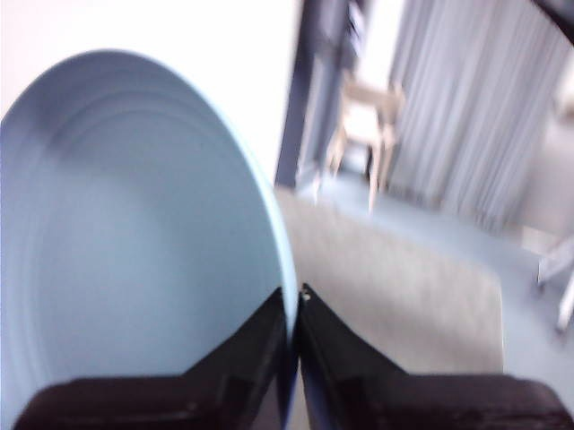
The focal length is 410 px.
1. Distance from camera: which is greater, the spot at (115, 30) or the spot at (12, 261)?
It's the spot at (115, 30).
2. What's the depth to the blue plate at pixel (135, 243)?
About 18.2 cm.
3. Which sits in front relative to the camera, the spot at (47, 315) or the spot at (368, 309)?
The spot at (47, 315) is the nearer one.
